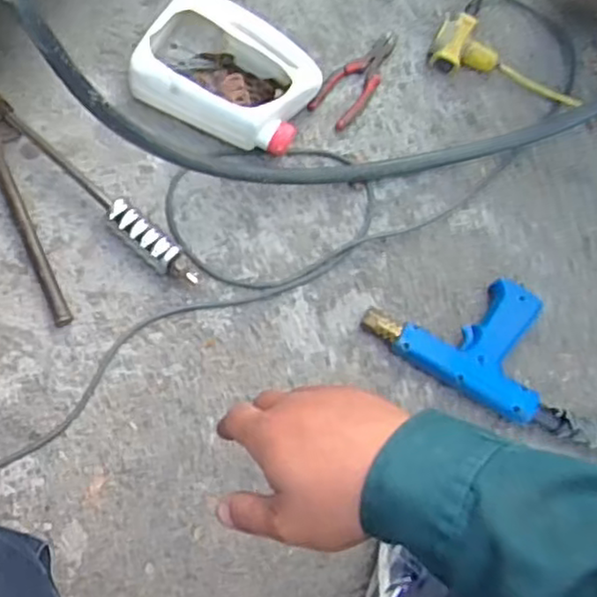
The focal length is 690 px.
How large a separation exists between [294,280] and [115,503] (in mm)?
336

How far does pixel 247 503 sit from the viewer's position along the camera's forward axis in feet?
1.395

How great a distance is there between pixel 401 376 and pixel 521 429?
0.486ft

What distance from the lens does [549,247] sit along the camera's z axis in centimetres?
96.3

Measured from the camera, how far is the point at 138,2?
3.129ft

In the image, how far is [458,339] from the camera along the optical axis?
881 mm

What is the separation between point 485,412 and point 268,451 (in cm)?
51.7

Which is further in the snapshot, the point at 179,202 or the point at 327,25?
the point at 327,25

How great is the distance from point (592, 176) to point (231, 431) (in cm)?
73.9

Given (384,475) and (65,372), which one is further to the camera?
(65,372)

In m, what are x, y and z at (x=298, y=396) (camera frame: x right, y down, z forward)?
(-0.002, 0.059, 0.440)

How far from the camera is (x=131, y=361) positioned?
32.22 inches

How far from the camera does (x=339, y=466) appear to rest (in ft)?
1.260

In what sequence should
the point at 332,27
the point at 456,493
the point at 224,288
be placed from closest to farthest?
the point at 456,493
the point at 224,288
the point at 332,27

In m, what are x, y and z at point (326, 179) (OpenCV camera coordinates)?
(0.034, -0.156, 0.895)

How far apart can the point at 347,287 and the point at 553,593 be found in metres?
0.582

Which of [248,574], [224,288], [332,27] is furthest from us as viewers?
[332,27]

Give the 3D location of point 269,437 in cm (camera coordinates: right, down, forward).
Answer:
(-1.9, 7.9, 41.0)

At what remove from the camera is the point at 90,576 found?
2.468 feet

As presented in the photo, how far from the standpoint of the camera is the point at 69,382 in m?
0.800

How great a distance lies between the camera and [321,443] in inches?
15.54

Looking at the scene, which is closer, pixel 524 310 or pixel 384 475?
pixel 384 475

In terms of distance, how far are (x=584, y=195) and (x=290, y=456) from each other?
743 millimetres
